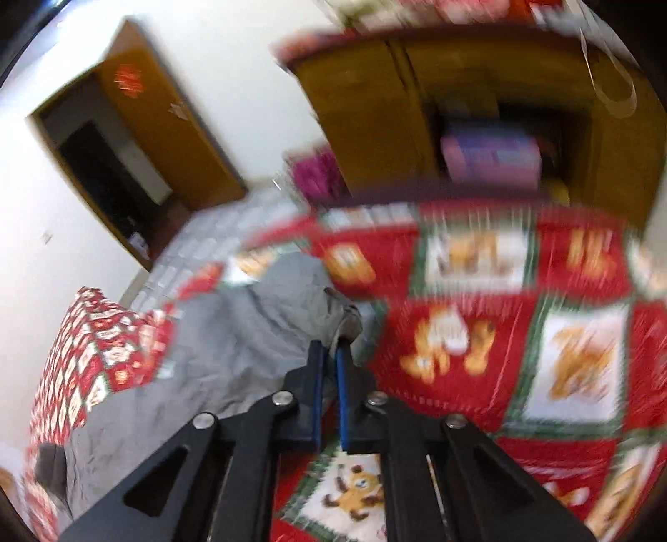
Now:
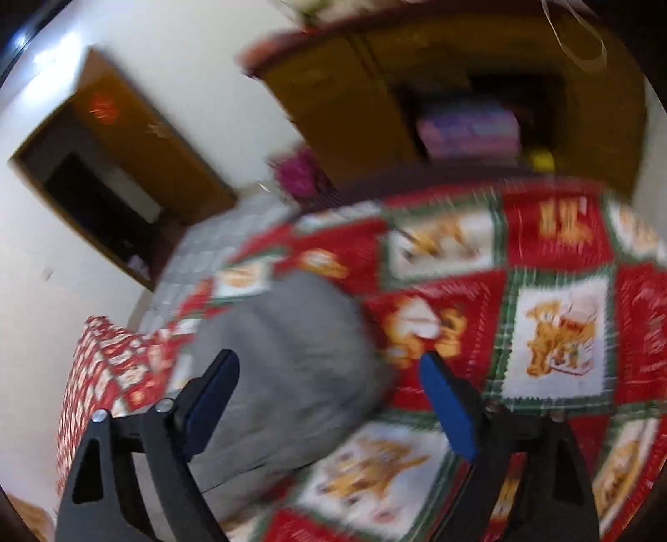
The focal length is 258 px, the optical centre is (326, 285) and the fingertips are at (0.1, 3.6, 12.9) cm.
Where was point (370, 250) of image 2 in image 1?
[404, 253]
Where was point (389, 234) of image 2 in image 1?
[425, 239]
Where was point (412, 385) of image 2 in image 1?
[436, 398]
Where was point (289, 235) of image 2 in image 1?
[314, 228]
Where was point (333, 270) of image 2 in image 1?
[360, 269]
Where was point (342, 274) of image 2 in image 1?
[371, 274]
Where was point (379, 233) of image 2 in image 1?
[415, 236]
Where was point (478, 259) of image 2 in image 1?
[510, 277]
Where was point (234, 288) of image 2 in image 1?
[246, 275]
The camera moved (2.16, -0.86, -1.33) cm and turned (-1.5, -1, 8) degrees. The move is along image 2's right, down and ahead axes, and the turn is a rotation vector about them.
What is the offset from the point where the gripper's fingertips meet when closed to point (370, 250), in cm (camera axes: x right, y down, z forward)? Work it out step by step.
Same point in image 1: (404, 253)
Lens distortion: small
With the camera's turn undone = (404, 253) rotated by (1.5, 1, -8) degrees = (404, 235)
Shift in x = 404 - 370 = 34 px
Pixels from centre = 404 - 326 = 78 px
Depth = (focal length * move right - pixels from centre * move ahead) / shift = (258 * 2.16 - 78 * (-1.33)) / 34 = (557.28 - (-103.74)) / 34 = 661.02 / 34 = 19.4 cm
Right of the camera = (x - centre x) * depth / focal length = (370 - 326) * 19.4 / 258 = 3.3 cm
Down from the camera = (y - centre y) * depth / focal length = (250 - 285) * 19.4 / 258 = -2.6 cm
Offset = (right, down, depth) - fingertips = (3.3, -2.6, 19.4) - (0.1, 3.6, 12.9) = (3.2, -6.2, 6.5) cm
If I closed now, would that point be between the fingertips? no
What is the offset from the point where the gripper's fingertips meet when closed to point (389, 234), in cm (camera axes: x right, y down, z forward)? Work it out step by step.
Same point in image 1: (425, 239)
Lens distortion: too large to triangulate
Estimated depth ~ 19.0 cm
Right of the camera ~ 4.8 cm
Down from the camera ~ -3.9 cm
Offset = (right, down, depth) - fingertips = (4.8, -3.9, 19.0) - (0.1, 3.6, 12.9) = (4.7, -7.5, 6.1) cm
If I closed now, would that point be between the fingertips? no
